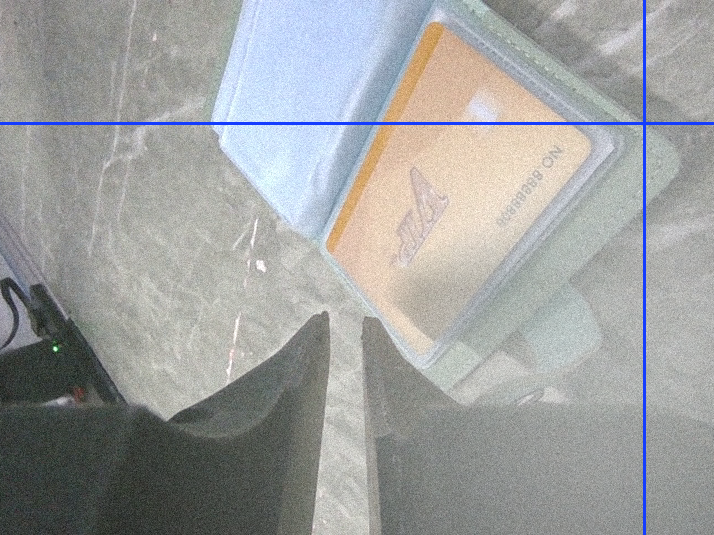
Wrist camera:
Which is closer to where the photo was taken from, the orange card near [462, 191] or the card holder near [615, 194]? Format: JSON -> {"estimate": "card holder"}
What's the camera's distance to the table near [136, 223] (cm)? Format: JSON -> {"estimate_cm": 31.5}
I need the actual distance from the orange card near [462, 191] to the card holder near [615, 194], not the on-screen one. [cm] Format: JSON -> {"estimate_cm": 3.7}
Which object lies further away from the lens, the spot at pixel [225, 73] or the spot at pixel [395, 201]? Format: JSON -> {"estimate": "spot at pixel [225, 73]"}
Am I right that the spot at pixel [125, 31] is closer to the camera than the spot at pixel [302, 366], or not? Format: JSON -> {"estimate": false}
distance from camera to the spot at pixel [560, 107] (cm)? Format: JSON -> {"estimate_cm": 10.6}
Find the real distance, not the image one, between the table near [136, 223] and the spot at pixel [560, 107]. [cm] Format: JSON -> {"estimate_cm": 28.1}
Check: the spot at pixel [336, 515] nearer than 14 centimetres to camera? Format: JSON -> {"estimate": false}
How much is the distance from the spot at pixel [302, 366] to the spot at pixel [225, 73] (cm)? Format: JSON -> {"estimate_cm": 14.1}
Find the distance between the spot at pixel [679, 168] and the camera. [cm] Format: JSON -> {"estimate_cm": 10.5}
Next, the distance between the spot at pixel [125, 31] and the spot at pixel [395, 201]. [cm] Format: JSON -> {"estimate_cm": 20.7}
